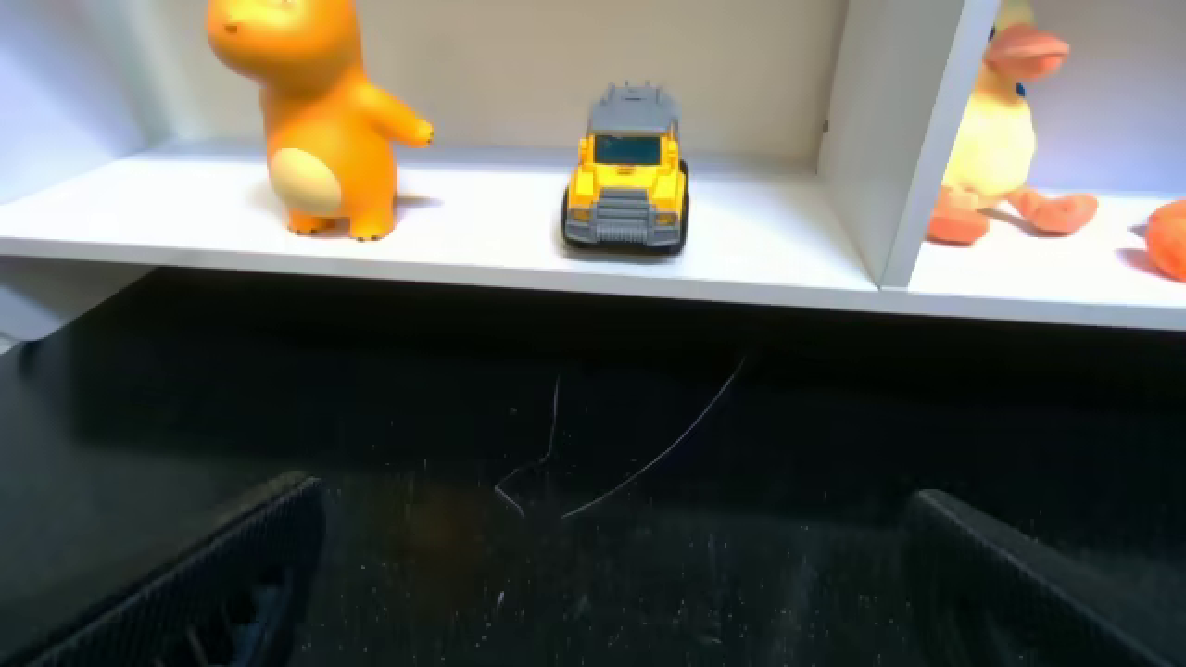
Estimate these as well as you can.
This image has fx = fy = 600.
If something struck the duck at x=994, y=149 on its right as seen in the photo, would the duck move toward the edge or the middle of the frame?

The middle

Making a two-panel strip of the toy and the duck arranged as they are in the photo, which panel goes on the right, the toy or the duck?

The duck

